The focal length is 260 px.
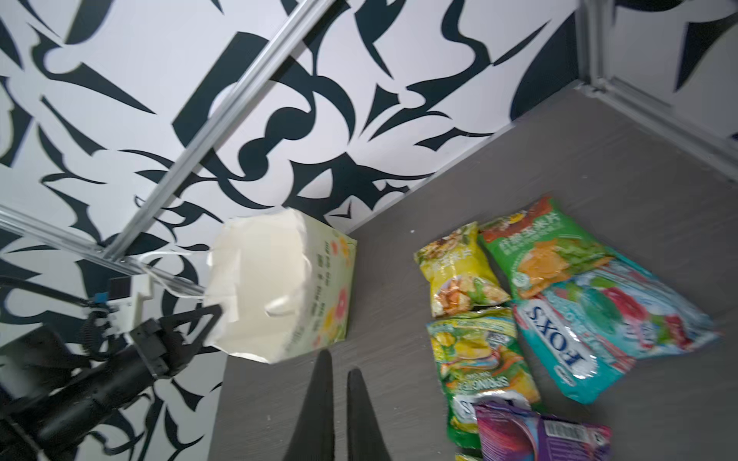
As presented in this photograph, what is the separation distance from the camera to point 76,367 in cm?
30.8

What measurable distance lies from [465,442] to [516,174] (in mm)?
418

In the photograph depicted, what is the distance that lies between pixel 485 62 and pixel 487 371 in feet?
1.692

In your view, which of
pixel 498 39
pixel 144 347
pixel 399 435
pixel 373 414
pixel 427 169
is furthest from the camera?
pixel 427 169

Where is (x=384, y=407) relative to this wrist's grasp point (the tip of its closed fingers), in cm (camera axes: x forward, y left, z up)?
(35.2, -5.4, -23.3)

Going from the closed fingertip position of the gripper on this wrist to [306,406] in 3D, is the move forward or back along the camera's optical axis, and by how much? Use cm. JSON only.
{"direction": "back", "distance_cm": 2.6}

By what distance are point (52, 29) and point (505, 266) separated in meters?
0.781

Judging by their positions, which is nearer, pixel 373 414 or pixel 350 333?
pixel 373 414

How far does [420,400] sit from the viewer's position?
1.365 ft

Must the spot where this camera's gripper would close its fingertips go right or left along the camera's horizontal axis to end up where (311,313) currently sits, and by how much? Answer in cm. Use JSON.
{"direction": "left", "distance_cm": 7.1}

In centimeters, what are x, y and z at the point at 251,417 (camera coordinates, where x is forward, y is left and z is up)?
(63.2, 24.9, -42.3)

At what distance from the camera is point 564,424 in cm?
28.3

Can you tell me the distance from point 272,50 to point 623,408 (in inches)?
25.84

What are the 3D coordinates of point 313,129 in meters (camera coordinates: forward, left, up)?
(0.567, 0.089, 0.211)

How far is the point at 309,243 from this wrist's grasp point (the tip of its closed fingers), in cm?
35.0

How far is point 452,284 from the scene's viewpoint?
43.2cm

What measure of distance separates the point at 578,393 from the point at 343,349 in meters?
0.385

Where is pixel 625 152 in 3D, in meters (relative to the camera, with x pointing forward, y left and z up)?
(0.391, -0.412, 0.113)

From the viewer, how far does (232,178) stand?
63.4 cm

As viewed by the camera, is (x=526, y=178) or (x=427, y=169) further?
(x=427, y=169)

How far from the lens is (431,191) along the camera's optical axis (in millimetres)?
597

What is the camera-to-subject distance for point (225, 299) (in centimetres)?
42.0

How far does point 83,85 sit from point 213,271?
15.20 inches

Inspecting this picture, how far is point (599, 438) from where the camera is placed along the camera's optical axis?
27.6cm

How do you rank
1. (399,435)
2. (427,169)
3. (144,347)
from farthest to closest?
(427,169), (399,435), (144,347)

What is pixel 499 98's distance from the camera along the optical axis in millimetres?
552

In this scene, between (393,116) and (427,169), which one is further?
(427,169)
